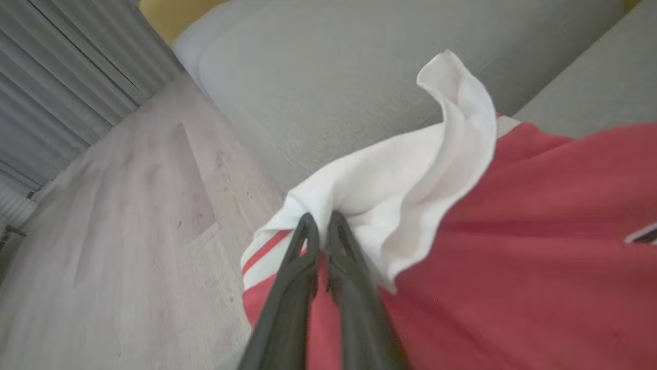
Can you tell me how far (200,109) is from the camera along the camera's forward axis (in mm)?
1776

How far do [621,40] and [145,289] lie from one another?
1186mm

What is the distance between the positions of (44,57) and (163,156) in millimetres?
1874

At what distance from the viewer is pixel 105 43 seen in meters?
2.41

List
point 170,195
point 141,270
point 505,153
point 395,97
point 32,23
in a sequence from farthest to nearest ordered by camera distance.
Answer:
1. point 32,23
2. point 170,195
3. point 141,270
4. point 395,97
5. point 505,153

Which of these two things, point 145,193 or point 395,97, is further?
point 145,193

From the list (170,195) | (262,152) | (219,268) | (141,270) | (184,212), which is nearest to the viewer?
(262,152)

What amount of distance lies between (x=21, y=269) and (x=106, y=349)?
1.34 m

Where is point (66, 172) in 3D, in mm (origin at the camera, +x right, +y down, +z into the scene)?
(-2407, -116, 2415)

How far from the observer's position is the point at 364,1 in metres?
0.57

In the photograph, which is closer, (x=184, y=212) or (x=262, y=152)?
(x=262, y=152)

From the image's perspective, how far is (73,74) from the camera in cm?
237.7

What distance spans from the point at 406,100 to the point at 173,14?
231.6cm

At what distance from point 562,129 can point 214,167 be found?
3.935 feet

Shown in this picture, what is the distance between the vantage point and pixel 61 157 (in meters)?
2.56

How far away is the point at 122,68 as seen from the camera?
8.366ft

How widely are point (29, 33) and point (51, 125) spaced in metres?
0.77

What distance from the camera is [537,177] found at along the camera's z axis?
0.506ft

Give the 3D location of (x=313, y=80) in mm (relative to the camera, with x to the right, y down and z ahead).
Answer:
(-23, -165, 446)

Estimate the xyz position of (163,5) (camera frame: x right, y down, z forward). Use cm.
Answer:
(-115.4, -125.9, 192.6)

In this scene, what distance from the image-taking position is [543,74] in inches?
13.66

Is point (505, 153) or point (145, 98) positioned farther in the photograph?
point (145, 98)

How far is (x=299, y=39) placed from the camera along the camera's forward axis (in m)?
0.59
